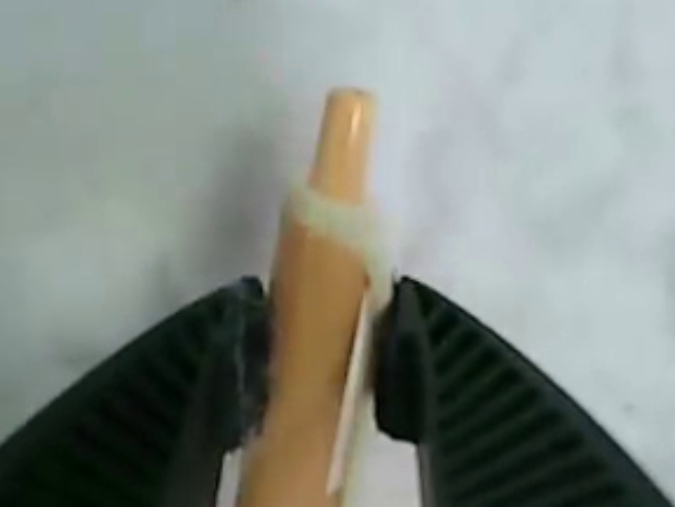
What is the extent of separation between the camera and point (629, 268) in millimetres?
160

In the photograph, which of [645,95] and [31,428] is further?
[645,95]

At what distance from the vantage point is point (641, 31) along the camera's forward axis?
14.6cm

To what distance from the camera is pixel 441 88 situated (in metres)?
0.152

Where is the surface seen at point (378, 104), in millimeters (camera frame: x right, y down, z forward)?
(6, -22, 154)

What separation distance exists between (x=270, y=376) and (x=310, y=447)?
1.1 centimetres

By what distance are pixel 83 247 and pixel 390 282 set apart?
55mm

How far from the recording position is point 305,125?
6.16 inches

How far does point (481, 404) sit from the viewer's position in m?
0.114

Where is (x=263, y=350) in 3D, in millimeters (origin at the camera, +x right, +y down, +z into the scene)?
(-9, 12, 134)

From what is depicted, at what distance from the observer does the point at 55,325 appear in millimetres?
173

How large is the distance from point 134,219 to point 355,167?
4.8 centimetres

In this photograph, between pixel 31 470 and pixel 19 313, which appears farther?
pixel 19 313

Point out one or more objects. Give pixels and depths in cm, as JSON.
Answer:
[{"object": "pen", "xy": [315, 376], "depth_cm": 13.8}]

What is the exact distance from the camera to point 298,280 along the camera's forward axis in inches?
5.30

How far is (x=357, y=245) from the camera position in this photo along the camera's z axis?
133 mm

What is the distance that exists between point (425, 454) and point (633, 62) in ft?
0.224
